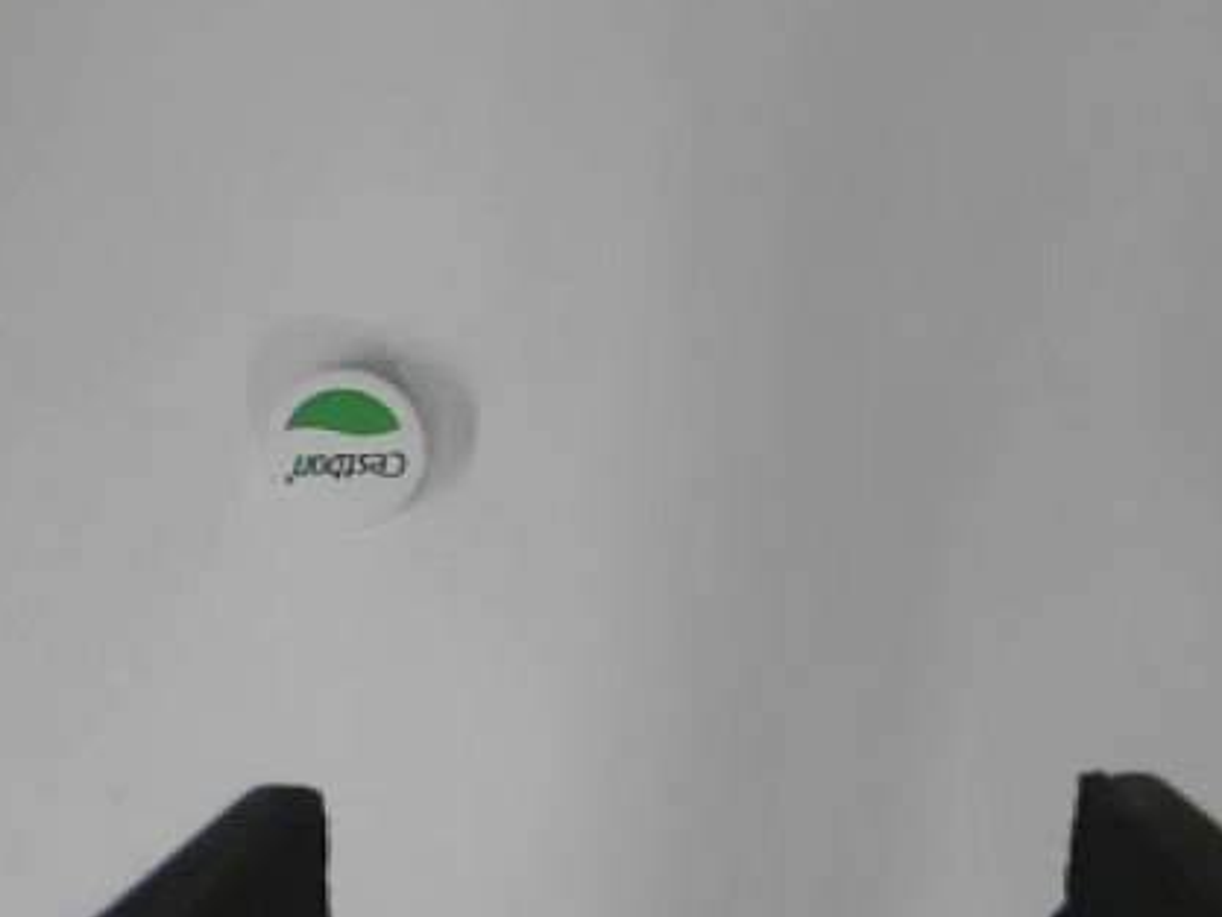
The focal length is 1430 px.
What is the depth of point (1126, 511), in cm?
31.0
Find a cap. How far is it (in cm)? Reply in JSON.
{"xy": [341, 446], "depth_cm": 28.0}
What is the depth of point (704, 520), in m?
0.299
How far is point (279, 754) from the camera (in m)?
0.295
